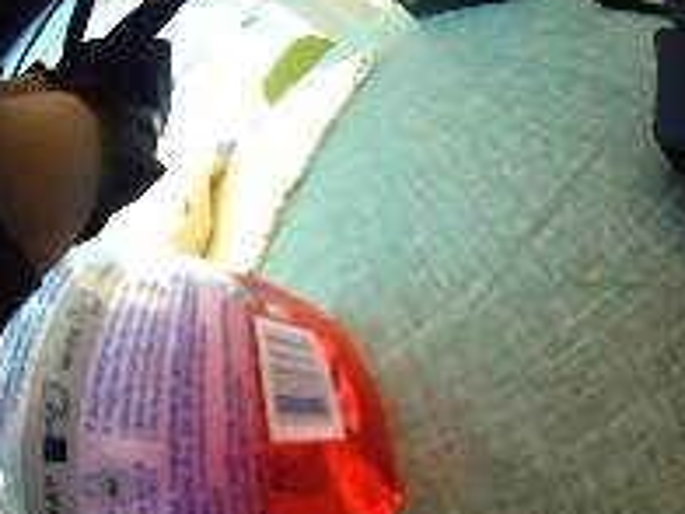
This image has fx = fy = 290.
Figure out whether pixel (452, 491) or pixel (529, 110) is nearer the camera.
pixel (452, 491)
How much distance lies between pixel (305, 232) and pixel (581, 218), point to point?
14.7cm
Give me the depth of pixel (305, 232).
17.9cm
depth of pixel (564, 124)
8.0cm
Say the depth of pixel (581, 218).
6.4cm
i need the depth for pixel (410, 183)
12.6cm
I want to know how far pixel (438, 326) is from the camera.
8.4cm
